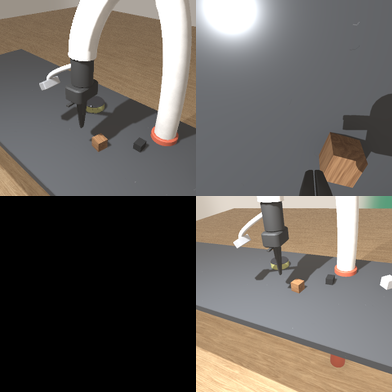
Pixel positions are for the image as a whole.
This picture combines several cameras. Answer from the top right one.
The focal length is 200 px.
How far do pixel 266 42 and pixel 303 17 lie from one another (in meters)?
0.038

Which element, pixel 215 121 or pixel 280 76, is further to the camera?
pixel 215 121

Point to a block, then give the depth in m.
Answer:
(342, 160), 0.193 m

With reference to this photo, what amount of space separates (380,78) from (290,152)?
0.129 m

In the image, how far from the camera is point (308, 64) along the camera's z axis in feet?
0.616

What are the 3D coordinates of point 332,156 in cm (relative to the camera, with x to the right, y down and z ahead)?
(3.7, 5.6, 19.2)

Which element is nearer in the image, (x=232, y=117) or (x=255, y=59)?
(x=255, y=59)

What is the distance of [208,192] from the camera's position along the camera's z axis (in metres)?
0.281

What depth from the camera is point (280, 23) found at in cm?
17.2

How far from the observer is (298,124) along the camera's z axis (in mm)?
220

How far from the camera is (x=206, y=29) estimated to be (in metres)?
0.179

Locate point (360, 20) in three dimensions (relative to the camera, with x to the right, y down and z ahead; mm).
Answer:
(55, -64, 167)

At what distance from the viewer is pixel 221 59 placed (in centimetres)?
19.1

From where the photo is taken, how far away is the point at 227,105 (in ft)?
0.701

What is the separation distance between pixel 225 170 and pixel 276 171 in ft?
0.210

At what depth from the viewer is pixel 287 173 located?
256mm

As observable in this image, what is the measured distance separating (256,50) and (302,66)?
0.144 ft
